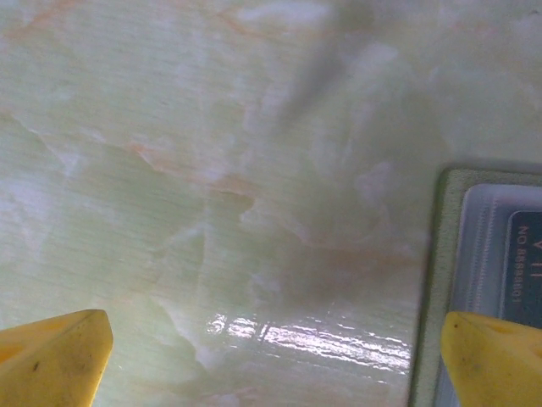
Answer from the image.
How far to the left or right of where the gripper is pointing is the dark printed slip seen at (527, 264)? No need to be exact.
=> Right: 9 cm
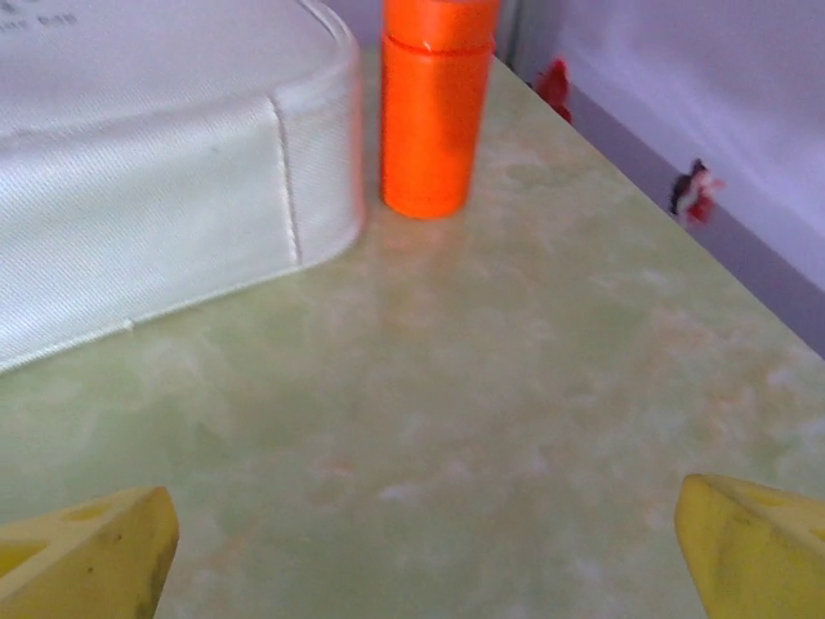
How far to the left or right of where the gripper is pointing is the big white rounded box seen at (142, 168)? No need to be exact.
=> Left: 10 cm
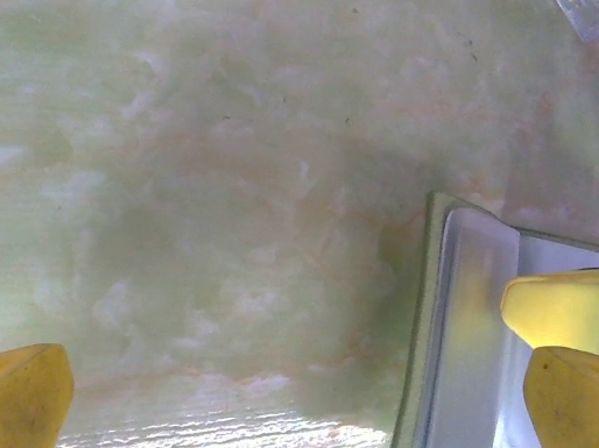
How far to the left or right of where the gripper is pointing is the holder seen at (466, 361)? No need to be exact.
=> Right: 6 cm
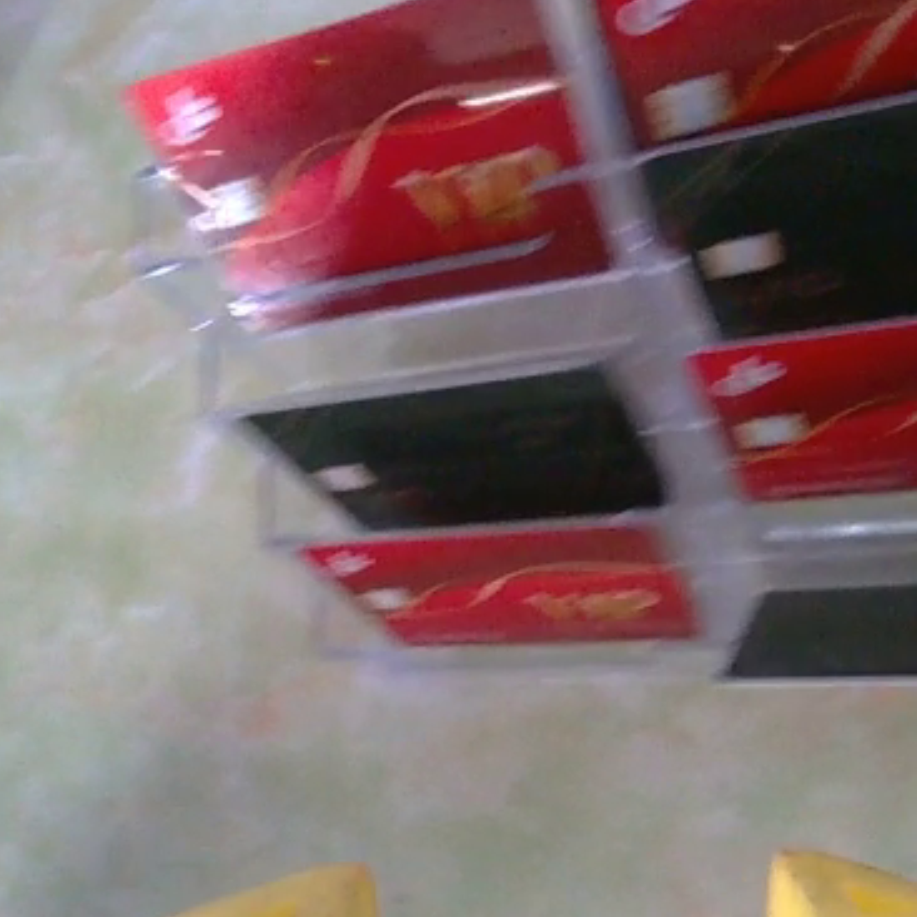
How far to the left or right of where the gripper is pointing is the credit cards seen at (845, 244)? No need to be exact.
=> Right: 5 cm
